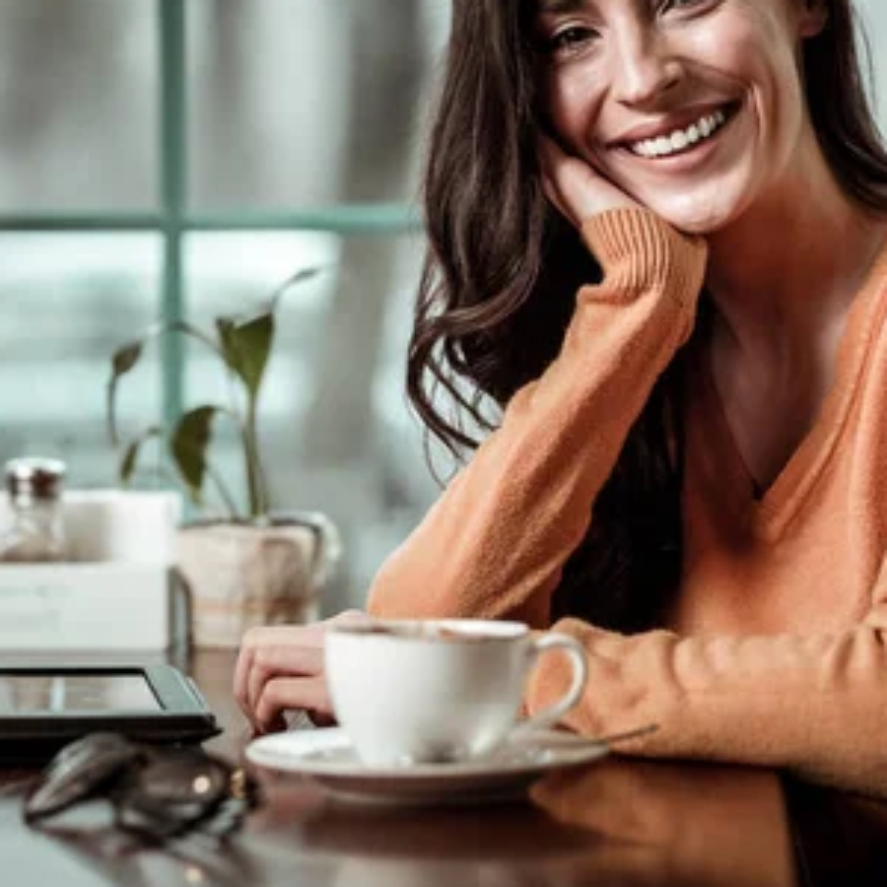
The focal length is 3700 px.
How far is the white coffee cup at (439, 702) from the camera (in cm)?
177.7
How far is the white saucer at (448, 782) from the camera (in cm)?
178.3
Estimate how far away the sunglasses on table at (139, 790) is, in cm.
173.9
